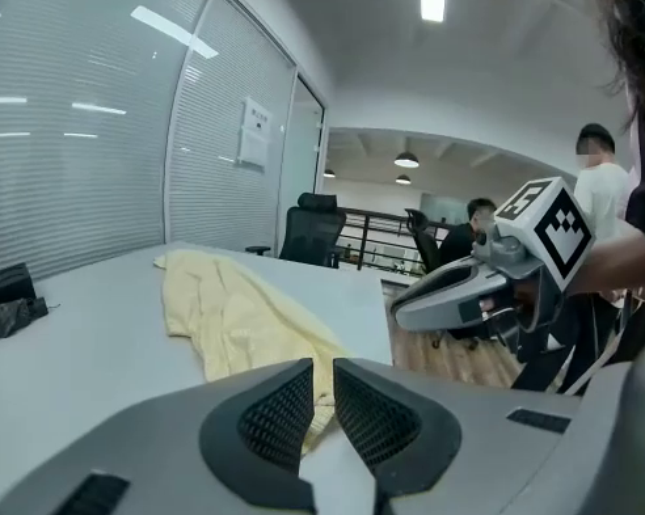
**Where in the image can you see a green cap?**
Not found.

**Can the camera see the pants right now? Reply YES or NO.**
YES.

